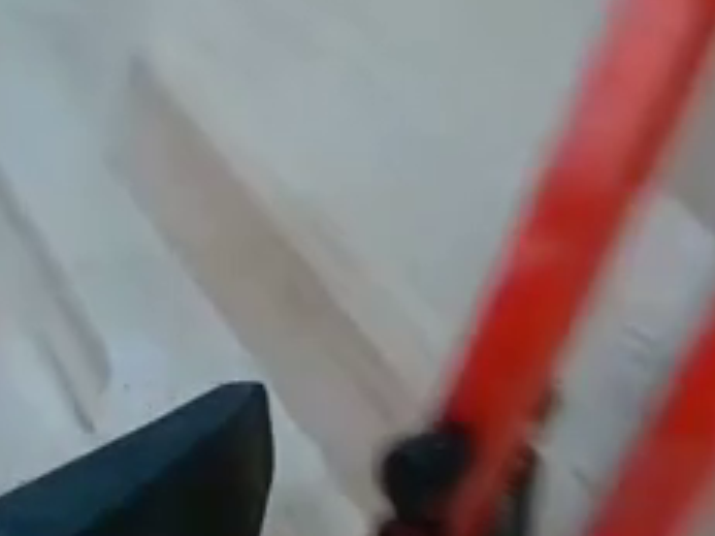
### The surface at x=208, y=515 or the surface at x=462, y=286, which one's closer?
surface at x=208, y=515

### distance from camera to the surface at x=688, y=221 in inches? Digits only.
5.1

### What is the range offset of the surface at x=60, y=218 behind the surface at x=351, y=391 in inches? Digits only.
4.3

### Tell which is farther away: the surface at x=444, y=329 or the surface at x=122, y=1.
surface at x=122, y=1

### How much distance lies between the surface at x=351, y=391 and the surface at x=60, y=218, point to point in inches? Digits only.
5.6

